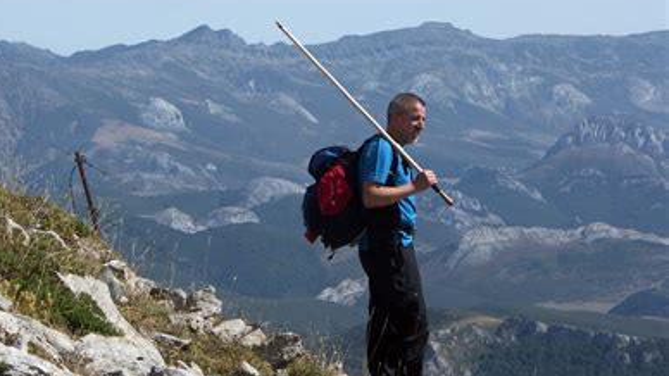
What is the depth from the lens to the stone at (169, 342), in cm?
1947.7
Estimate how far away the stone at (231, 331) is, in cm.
2224.4
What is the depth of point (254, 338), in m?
21.861
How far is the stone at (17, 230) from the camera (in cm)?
2005.4
